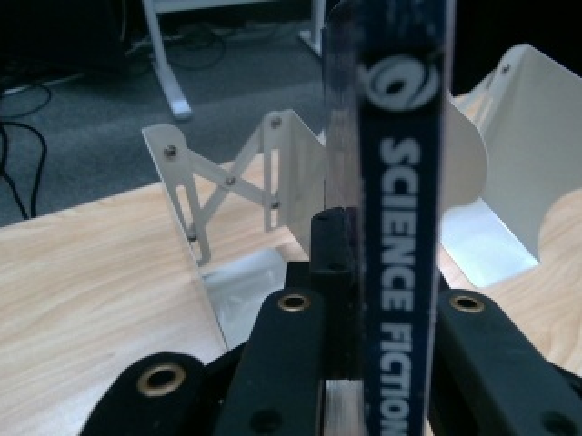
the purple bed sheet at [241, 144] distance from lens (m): Purple bed sheet not found
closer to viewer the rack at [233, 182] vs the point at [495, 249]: rack at [233, 182]
